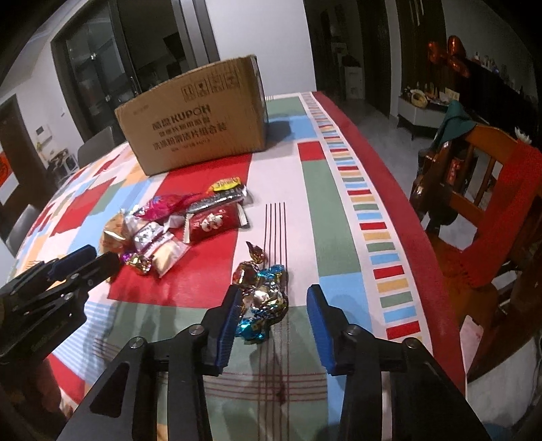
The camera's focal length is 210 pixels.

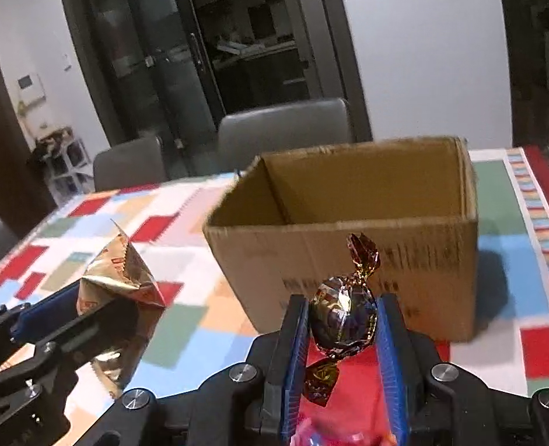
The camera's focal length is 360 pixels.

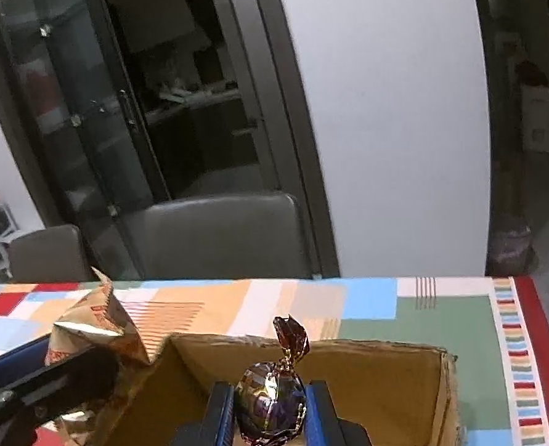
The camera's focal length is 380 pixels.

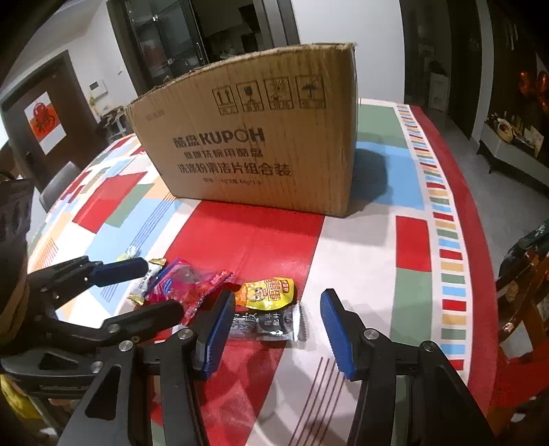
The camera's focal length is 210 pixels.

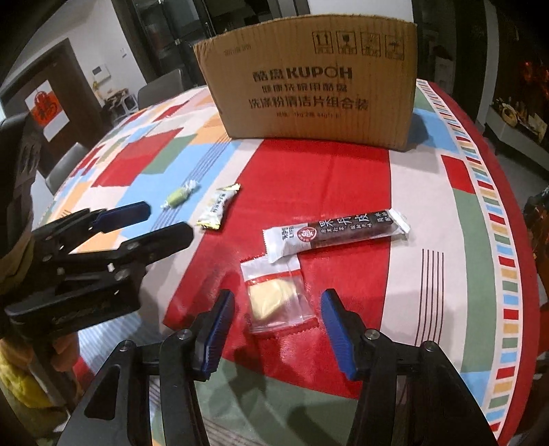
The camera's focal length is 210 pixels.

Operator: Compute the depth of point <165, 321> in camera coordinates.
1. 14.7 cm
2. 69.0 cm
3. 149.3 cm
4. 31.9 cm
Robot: 1
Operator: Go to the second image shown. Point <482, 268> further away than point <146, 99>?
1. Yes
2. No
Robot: 2
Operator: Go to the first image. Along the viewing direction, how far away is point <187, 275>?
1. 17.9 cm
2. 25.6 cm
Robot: 1
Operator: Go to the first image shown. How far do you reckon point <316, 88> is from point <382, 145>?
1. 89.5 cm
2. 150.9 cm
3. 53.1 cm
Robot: 1
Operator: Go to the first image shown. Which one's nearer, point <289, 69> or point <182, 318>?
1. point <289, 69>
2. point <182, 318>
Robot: 2
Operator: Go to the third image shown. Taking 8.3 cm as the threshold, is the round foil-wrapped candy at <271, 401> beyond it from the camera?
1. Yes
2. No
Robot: 1
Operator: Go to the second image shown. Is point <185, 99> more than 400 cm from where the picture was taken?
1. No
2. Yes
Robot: 1
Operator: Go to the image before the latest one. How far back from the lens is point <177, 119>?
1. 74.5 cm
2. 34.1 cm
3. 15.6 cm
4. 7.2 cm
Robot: 3
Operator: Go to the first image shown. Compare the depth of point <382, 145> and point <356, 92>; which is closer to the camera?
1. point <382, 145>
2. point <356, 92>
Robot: 1
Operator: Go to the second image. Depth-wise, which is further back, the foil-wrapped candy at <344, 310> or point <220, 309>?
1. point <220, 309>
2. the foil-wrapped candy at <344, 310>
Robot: 1
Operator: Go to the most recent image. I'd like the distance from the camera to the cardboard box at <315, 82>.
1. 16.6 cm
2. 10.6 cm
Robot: 1
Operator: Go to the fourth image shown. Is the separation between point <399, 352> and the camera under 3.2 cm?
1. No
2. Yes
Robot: 1
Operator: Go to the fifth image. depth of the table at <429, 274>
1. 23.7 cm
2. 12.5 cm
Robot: 2
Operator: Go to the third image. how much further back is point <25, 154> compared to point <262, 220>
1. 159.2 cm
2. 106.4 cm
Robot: 2
